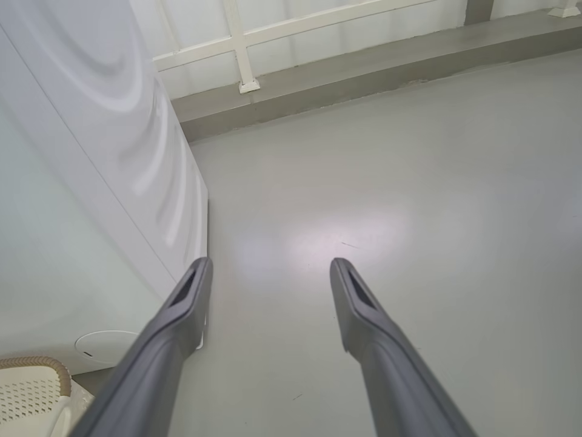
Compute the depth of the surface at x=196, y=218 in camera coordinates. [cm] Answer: Looks like 56.0 centimeters.
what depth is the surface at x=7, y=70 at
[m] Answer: Looks like 0.174 meters.
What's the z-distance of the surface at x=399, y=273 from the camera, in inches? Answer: Around 19.8 inches.
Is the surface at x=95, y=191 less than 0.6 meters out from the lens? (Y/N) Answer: Y
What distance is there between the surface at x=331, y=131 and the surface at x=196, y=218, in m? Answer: About 0.464 meters.
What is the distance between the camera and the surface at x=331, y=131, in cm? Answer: That's 83.2 centimeters.
